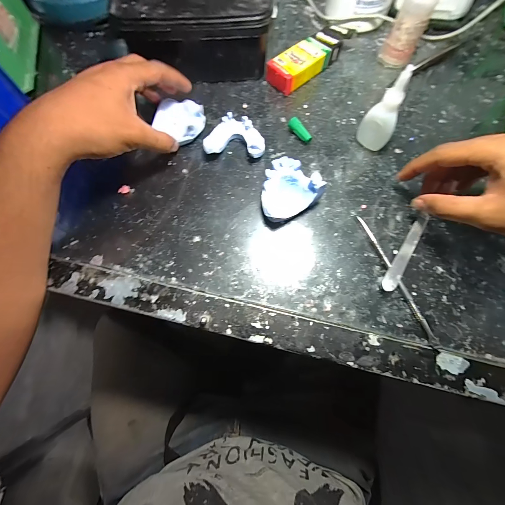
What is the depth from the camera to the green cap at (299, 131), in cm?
30.2
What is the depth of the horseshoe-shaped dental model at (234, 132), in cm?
29.4
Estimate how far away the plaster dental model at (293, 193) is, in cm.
26.4
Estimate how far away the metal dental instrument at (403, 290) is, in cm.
24.4
